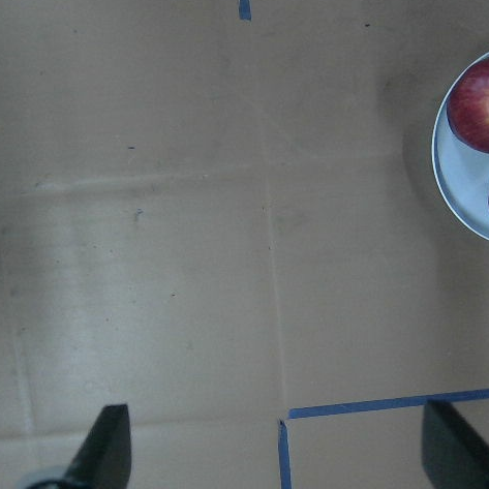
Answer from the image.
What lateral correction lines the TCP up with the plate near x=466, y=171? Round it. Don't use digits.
Twenty centimetres to the right

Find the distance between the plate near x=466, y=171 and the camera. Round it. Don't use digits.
Forty-four centimetres

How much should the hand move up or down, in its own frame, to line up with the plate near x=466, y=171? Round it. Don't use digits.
Ten centimetres up

